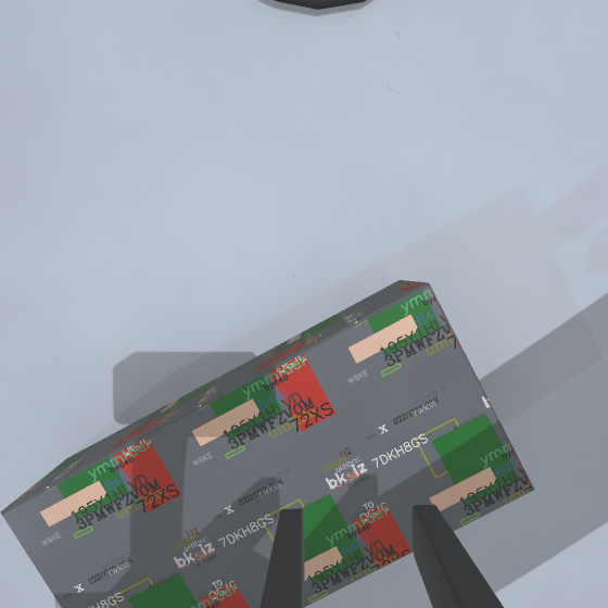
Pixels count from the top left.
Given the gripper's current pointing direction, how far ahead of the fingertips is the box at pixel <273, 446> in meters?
0.028
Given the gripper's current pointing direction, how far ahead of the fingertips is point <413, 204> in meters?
0.066
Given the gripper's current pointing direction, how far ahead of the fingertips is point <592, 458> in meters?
0.065
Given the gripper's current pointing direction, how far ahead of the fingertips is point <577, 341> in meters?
0.066
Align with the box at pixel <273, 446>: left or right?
left
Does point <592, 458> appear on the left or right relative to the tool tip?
right
